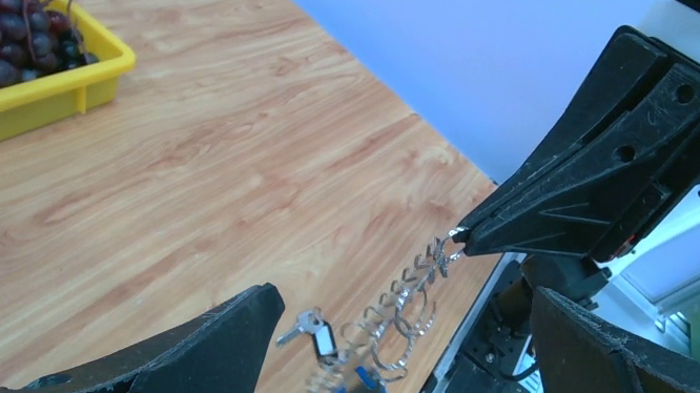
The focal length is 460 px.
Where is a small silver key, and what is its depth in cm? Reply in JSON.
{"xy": [310, 323], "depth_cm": 45.8}
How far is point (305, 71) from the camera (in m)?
0.692
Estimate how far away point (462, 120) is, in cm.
82.5
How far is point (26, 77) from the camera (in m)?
0.393
